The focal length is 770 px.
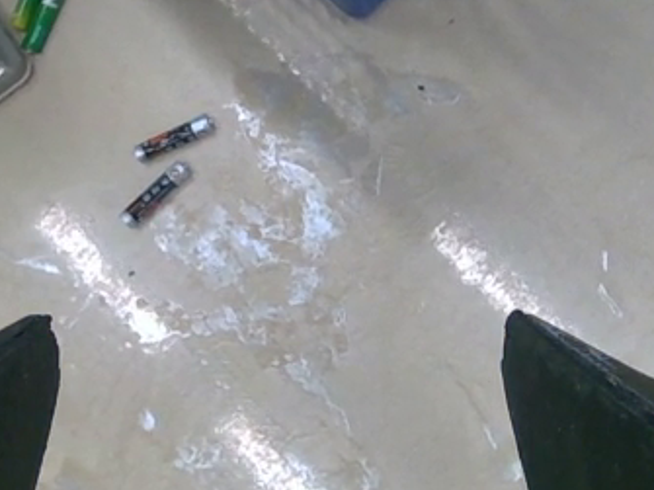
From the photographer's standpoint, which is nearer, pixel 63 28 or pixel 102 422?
pixel 102 422

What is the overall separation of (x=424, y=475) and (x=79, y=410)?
177mm

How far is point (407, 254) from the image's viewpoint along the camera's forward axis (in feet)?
1.25

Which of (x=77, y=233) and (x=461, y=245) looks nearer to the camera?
(x=461, y=245)

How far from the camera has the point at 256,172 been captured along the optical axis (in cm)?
39.4

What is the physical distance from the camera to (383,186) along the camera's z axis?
38.6 cm

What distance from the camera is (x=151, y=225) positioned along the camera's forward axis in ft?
1.30

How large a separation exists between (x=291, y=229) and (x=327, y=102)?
6.8 cm

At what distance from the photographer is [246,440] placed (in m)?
0.38

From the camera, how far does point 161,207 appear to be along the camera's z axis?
398 mm

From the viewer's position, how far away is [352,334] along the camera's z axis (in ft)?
1.24

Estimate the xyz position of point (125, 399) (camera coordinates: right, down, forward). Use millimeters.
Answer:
(-103, 79, 389)

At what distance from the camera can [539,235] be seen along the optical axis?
37.4 cm

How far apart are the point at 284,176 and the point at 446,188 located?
3.20 inches

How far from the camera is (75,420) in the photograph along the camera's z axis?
39.1 cm

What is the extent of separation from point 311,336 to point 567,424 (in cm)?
26.9

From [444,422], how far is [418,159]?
12.8 cm

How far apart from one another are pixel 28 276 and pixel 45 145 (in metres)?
0.07

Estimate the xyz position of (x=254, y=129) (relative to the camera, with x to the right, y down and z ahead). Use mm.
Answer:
(-38, -60, 397)

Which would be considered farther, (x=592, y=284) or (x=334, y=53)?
(x=334, y=53)

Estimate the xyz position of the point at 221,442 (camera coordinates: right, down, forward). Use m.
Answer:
(-0.053, 0.098, 0.381)
